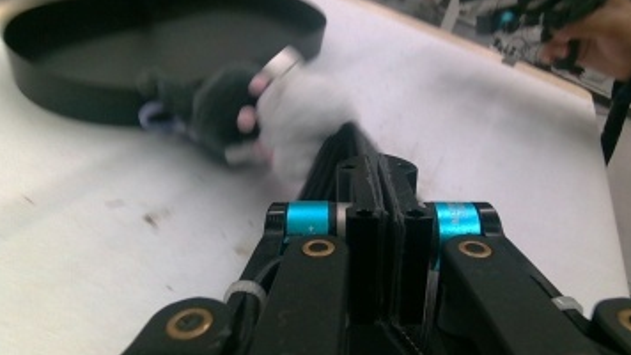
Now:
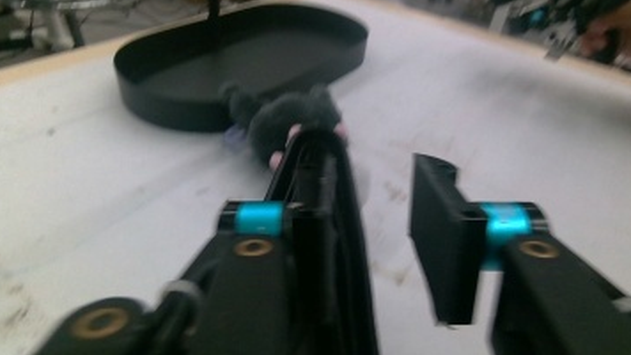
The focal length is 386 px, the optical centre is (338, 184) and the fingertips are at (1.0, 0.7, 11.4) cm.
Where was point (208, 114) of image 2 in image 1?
[127, 103]
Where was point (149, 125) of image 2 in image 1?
[49, 113]
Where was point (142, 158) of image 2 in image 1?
[36, 157]
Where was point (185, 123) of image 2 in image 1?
[96, 113]
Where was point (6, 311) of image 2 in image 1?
out of view
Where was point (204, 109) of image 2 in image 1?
[123, 96]
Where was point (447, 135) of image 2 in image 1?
[412, 140]
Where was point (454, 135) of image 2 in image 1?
[419, 141]
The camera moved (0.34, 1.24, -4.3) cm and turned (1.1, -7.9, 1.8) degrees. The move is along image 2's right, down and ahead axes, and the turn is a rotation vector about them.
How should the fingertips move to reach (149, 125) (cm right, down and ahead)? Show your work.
In image 1: (49, 113)
Lens distortion: small
Without the rotation = (49, 113) rotated by (-1.1, 7.9, -1.8) degrees = (124, 134)
Shift in x = 124 − 149 = -25 px
Pixels from centre = 124 − 338 = -214 px
Depth = (focal length × move right − pixels from centre × move ahead) / shift = (386 × 0.34 − (-214) × (-4.3)) / (-25) = (131.24 − 920.2) / (-25) = -788.96 / (-25) = 31.6 cm
Right of the camera = (x − centre x) × depth / focal length = (149 − 338) × 31.6 / 386 = -15.5 cm
Down from the camera = (y − centre y) × depth / focal length = (125 − 184) × 31.6 / 386 = -4.8 cm
Offset = (right, down, depth) − fingertips = (-15.5, -4.8, 31.6) − (1.0, 0.7, 11.4) = (-16.5, -5.5, 20.2) cm
Between the fingers? no
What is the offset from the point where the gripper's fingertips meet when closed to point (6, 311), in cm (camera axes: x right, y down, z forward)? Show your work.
In image 1: out of view, so can't triangulate
Estimated depth ≈ 18.1 cm
Right of the camera ≈ -15.8 cm
Down from the camera ≈ 6.0 cm
Offset = (right, down, depth) − fingertips = (-15.8, 6.0, 18.1) − (1.0, 0.7, 11.4) = (-16.8, 5.3, 6.7) cm
Between the fingers? no
